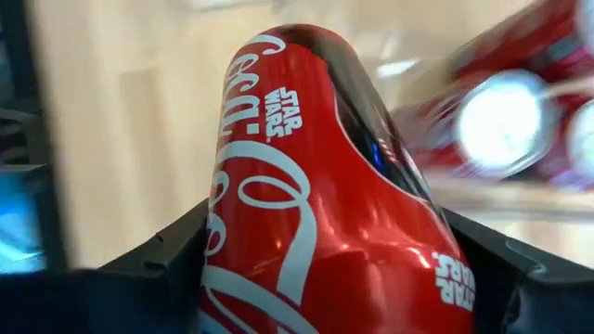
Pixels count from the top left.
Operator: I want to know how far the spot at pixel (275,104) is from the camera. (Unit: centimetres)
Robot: It's roughly 8.3 centimetres from the lens.
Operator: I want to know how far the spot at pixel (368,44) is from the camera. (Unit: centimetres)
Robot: It's roughly 29.4 centimetres from the lens.
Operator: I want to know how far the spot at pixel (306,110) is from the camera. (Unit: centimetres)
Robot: It's roughly 7.8 centimetres from the lens.
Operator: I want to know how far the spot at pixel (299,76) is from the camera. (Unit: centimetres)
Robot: It's roughly 8.6 centimetres from the lens.
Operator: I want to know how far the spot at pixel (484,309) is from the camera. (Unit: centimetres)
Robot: It's roughly 7.2 centimetres from the lens.
